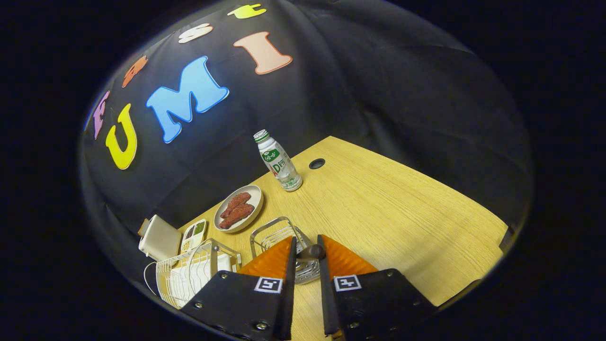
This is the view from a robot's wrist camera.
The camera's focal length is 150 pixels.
How far away from the viewer does the light wooden table near (397, 213) sit (mm)? Roughly is fine. 223 mm
Tell me how much more distant the beige oval plate near (253, 193) is than the white plastic bottle near (279, 160). Give it in mm. Roughly is fine. 118 mm
camera distance: the spot at pixel (383, 213) less than the spot at pixel (352, 67)? Yes or no? yes
